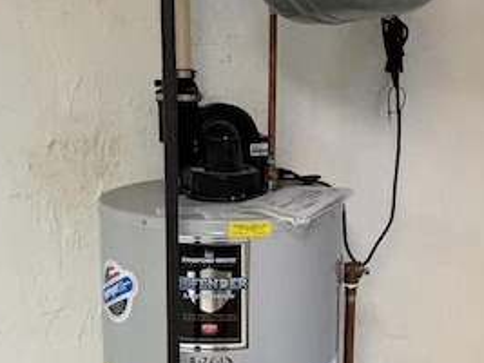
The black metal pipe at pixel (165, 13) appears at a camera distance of 4.1 feet.
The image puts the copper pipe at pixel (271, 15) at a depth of 5.8 feet.
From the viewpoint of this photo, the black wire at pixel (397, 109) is 6.3 feet away.
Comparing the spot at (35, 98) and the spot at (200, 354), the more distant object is the spot at (35, 98).
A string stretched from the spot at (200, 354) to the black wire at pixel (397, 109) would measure 2.8 feet.
